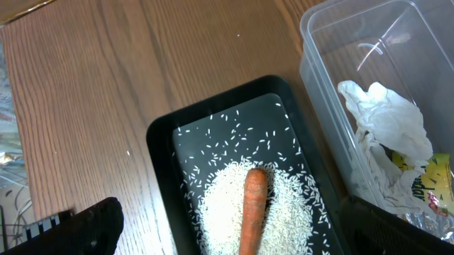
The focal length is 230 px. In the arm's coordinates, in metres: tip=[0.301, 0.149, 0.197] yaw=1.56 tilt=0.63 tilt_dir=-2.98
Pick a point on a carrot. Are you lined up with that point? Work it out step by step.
Carrot: pixel (253, 206)
Where the gripper would land, going straight down: (246, 181)
Offset right in the image ≈ 0.007 m
Offset up in the image ≈ -0.028 m
Image right, in the arm's axes = (cos(yaw), sin(yaw)) = (cos(1.56), sin(1.56)) = (0.011, 1.000)
Image up, in the arm's axes = (-sin(yaw), cos(yaw)) = (-1.000, 0.011)
Move = offset right × image right + offset up × image up = 0.007 × (0.011, 1.000) + (-0.028) × (-1.000, 0.011) = (0.028, 0.007) m
New position = tip + move = (0.301, 0.149) + (0.028, 0.007) = (0.329, 0.156) m
Length of the move = √(0.028² + 0.007²) = 0.029 m
Lined up (within 0.02 m)? 0.029 ≥ 0.02, so no
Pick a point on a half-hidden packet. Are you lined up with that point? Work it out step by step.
Half-hidden packet: pixel (433, 185)
Where the gripper would land, going straight down: (246, 181)
Offset right in the image ≈ 0.207 m
Offset up in the image ≈ -0.003 m
Image right, in the arm's axes = (cos(yaw), sin(yaw)) = (cos(1.56), sin(1.56)) = (0.011, 1.000)
Image up, in the arm's axes = (-sin(yaw), cos(yaw)) = (-1.000, 0.011)
Move = offset right × image right + offset up × image up = 0.207 × (0.011, 1.000) + (-0.003) × (-1.000, 0.011) = (0.005, 0.207) m
New position = tip + move = (0.301, 0.149) + (0.005, 0.207) = (0.306, 0.356) m
Length of the move = √(0.005² + 0.207²) = 0.207 m
Lined up (within 0.02 m)? 0.207 ≥ 0.02, so no
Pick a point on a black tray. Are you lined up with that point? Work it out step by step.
Black tray: pixel (159, 134)
Where the gripper would land, going straight down: (246, 181)
Offset right in the image ≈ -0.115 m
Offset up in the image ≈ 0.059 m
Image right, in the arm's axes = (cos(yaw), sin(yaw)) = (cos(1.56), sin(1.56)) = (0.011, 1.000)
Image up, in the arm's axes = (-sin(yaw), cos(yaw)) = (-1.000, 0.011)
Move = offset right × image right + offset up × image up = -0.115 × (0.011, 1.000) + 0.059 × (-1.000, 0.011) = (-0.060, -0.114) m
New position = tip + move = (0.301, 0.149) + (-0.060, -0.114) = (0.241, 0.035) m
Length of the move = √((-0.060)² + (-0.114)²) = 0.129 m
Lined up (within 0.02 m)? 0.129 ≥ 0.02, so no
